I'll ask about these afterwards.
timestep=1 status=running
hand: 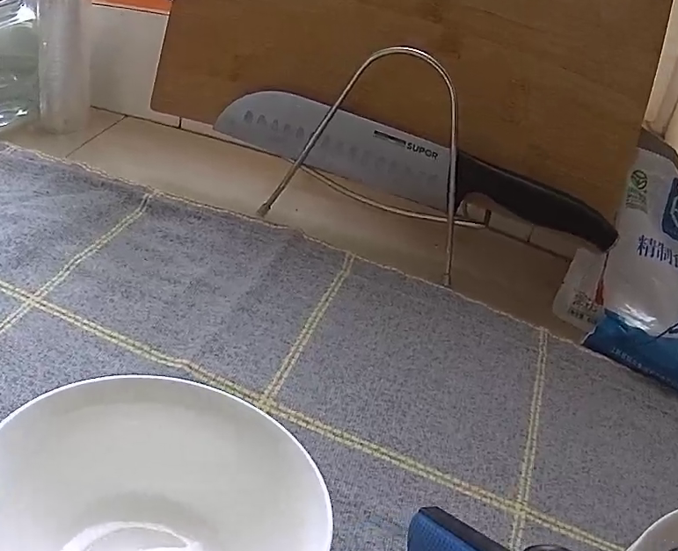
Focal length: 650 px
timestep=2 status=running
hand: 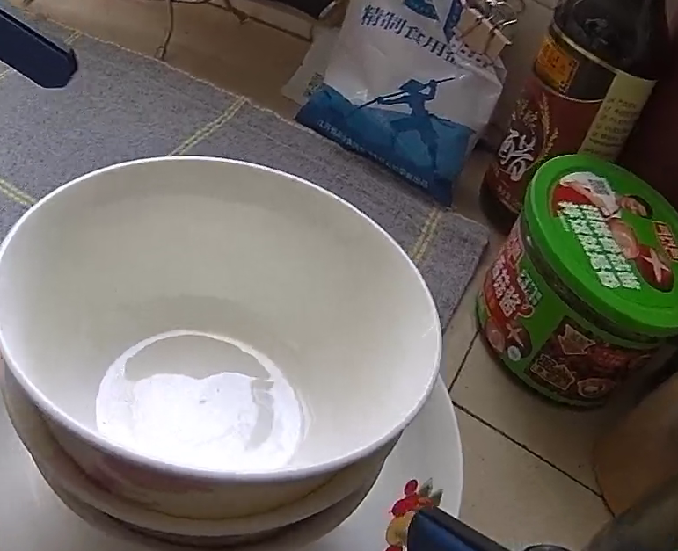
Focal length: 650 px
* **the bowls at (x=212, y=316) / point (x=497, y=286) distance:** 6.7 inches
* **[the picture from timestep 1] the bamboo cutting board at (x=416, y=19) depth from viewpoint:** 17.1 inches
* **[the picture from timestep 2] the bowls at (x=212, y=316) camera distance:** 7.5 inches
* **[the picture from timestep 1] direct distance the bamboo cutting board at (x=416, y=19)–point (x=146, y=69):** 10.1 inches
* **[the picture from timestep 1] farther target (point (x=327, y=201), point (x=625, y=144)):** Point (x=327, y=201)
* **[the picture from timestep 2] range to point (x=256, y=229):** 7.7 inches
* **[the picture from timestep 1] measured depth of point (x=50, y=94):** 20.5 inches
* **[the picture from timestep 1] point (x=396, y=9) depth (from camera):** 17.1 inches
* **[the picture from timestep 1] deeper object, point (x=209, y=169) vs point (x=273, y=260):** Point (x=209, y=169)
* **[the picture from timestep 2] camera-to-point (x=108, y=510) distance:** 4.9 inches
